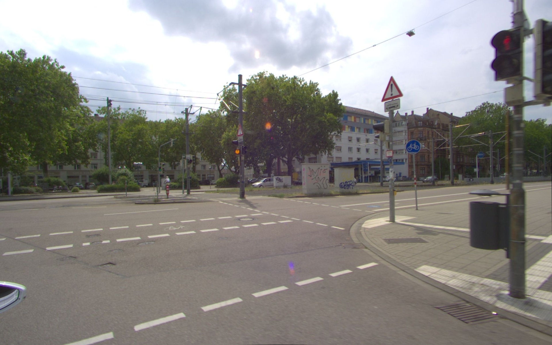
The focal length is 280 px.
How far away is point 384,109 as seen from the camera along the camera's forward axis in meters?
9.14

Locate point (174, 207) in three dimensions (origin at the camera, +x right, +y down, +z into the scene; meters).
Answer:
(-4.93, 1.37, 13.61)

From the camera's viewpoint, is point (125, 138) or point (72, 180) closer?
point (125, 138)

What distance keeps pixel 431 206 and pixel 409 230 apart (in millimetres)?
6888

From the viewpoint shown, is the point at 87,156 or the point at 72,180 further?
the point at 72,180

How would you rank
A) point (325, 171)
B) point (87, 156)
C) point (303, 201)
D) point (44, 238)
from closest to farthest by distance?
1. point (44, 238)
2. point (303, 201)
3. point (325, 171)
4. point (87, 156)

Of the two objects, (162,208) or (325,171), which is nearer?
(162,208)

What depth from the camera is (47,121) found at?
100 ft

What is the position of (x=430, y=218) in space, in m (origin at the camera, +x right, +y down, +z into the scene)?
(5.31, 1.34, 9.75)

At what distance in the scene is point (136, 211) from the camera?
12294 mm

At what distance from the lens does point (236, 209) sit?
13011mm

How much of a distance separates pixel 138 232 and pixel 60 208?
910 centimetres

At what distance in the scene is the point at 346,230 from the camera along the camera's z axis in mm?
8208

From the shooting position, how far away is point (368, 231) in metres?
7.98

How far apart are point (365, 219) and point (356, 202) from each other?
5.98 metres

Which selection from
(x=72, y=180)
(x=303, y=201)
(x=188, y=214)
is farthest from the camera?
(x=72, y=180)

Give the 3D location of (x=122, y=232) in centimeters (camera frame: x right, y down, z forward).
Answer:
(-423, 144, 777)

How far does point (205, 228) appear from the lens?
830 cm

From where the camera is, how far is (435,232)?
7481 mm

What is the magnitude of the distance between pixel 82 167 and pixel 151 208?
80.1 metres

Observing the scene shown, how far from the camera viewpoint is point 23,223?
30.6 ft

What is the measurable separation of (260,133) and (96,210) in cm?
3675

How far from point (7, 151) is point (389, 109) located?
4974 centimetres
